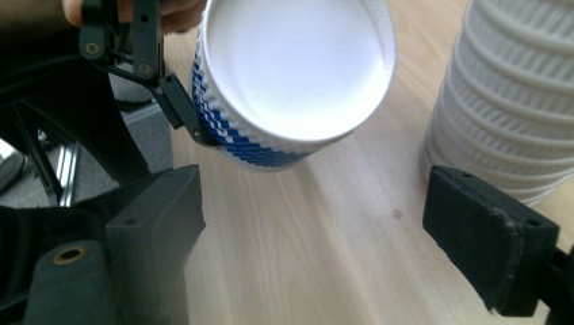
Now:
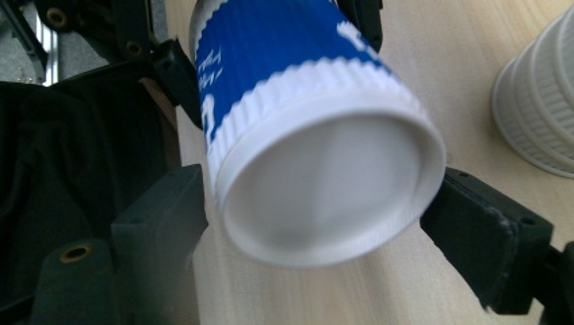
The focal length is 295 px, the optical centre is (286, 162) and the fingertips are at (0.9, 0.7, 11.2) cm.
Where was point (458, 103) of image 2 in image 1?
[397, 171]
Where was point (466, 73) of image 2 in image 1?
[398, 150]
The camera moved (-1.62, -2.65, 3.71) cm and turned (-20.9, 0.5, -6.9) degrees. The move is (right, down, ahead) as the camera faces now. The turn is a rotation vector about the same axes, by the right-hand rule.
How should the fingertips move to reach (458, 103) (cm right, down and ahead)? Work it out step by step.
Same point in image 1: (397, 171)
Lens distortion: small
Without the rotation = (397, 171) rotated by (20.9, -0.5, 6.9) degrees = (404, 74)
Disparity in x = 404 - 458 = -54 px
Pixels from centre = 404 - 286 = 118 px
Depth = (focal length × move right - pixels from centre × move ahead) / disparity = (295 × (-1.62) - 118 × 3.71) / (-54) = (-477.9 - 437.78) / (-54) = -915.68 / (-54) = 17.0 cm
Right of the camera = (x - centre x) × depth / focal length = (458 - 286) × 17.0 / 295 = 9.9 cm
Down from the camera = (y - centre y) × depth / focal length = (103 - 162) × 17.0 / 295 = -3.4 cm
From the fingertips = (right, down, depth) - fingertips = (9.9, -3.4, 17.0) - (0.9, 0.7, 11.2) = (9.0, -4.1, 5.8) cm
Is that point where the fingertips would close? no
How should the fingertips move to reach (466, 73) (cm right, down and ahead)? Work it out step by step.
Same point in image 1: (398, 150)
Lens distortion: small
Without the rotation = (398, 150) rotated by (20.9, -0.5, 6.9) degrees = (411, 51)
Disparity in x = 411 - 466 = -55 px
Pixels from centre = 411 - 286 = 125 px
Depth = (focal length × move right - pixels from centre × move ahead) / disparity = (295 × (-1.62) - 125 × 3.71) / (-55) = (-477.9 - 463.75) / (-55) = -941.65 / (-55) = 17.1 cm
Right of the camera = (x - centre x) × depth / focal length = (466 - 286) × 17.1 / 295 = 10.4 cm
Down from the camera = (y - centre y) × depth / focal length = (73 - 162) × 17.1 / 295 = -5.2 cm
From the fingertips = (right, down, depth) - fingertips = (10.4, -5.2, 17.1) - (0.9, 0.7, 11.2) = (9.5, -5.9, 5.9) cm
Is that point where the fingertips would close? no
